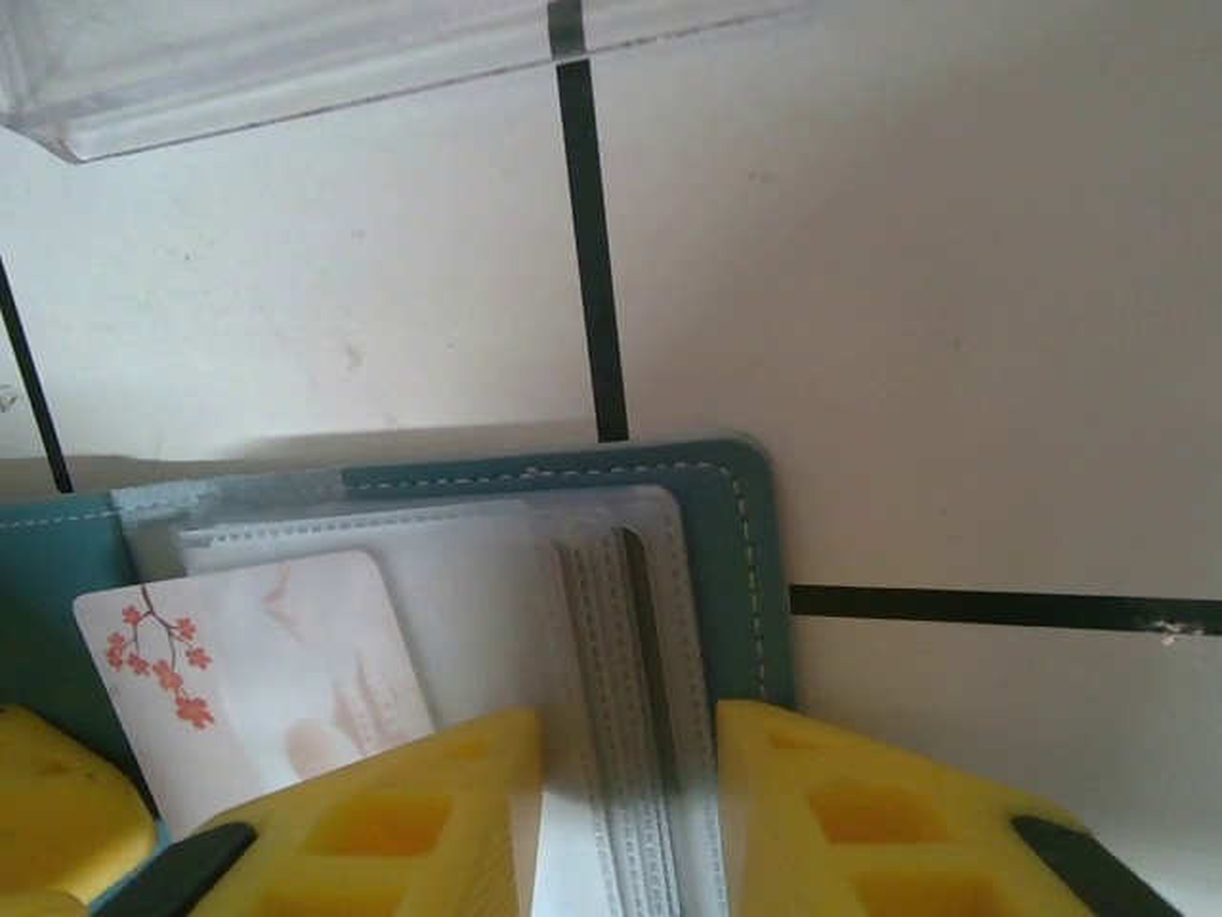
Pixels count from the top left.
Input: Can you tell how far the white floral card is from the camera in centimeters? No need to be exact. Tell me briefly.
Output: Depth: 11 centimetres.
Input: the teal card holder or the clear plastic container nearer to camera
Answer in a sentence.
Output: The clear plastic container sits closer.
